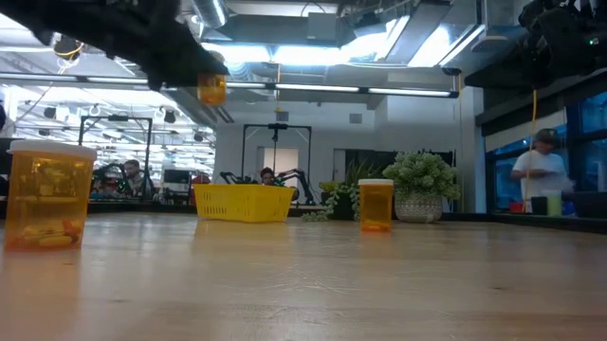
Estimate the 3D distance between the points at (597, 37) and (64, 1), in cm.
62.2
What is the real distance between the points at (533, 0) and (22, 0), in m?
0.62
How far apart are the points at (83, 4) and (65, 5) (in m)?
0.02
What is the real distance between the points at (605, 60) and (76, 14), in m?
0.63
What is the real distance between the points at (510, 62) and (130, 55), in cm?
49.8
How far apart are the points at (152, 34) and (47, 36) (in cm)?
14.8
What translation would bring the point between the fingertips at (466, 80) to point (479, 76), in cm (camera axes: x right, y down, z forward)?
1.0, -0.2, -1.6
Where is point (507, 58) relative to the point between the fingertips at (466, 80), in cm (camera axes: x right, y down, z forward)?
3.5, -1.9, -3.9
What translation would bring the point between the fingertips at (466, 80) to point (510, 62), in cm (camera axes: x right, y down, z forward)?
4.1, -1.5, -3.6
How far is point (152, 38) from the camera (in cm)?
33.1
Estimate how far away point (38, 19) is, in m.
0.35
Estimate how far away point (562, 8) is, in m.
0.37
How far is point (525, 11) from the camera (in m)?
0.42
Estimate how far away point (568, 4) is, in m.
0.37
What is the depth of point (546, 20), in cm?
33.7
